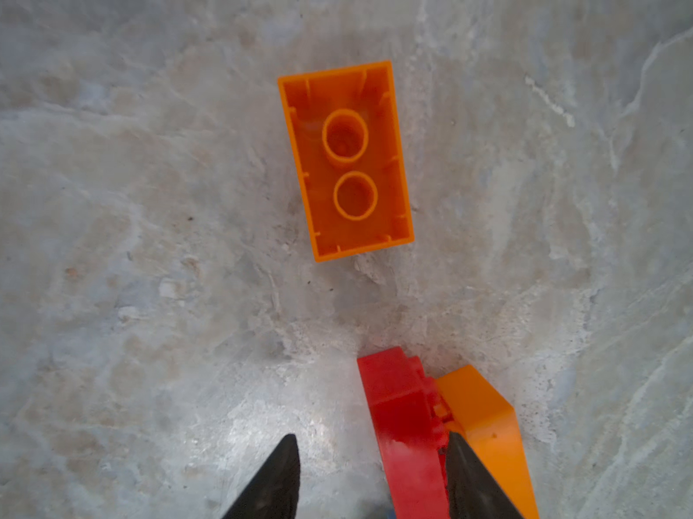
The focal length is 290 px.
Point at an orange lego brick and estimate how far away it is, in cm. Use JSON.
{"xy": [341, 114], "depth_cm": 8.7}
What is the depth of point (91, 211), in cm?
10.4
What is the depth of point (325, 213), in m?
0.094
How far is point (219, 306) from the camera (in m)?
0.116
